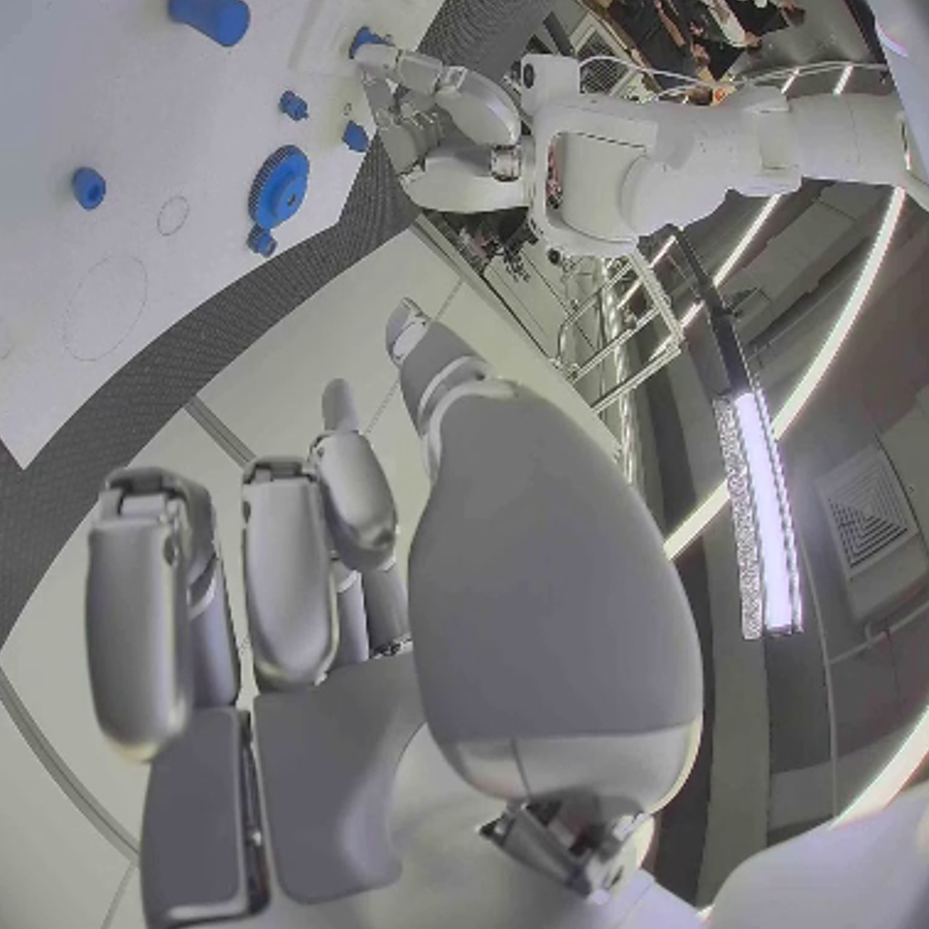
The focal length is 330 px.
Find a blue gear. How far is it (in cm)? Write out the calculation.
Position in the image: (281, 185)
Edges: (265, 229), (293, 147)
Span in the image = √((293 − 265)² + (229 − 147)²) = 87 px
True span ≈ 5.9 cm
Distance from the camera = focal length × true span / span in the image = 330 × 5.9 / 87 = 22.4 cm
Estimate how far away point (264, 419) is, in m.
1.072
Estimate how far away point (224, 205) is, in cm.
19.2
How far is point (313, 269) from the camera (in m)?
0.435
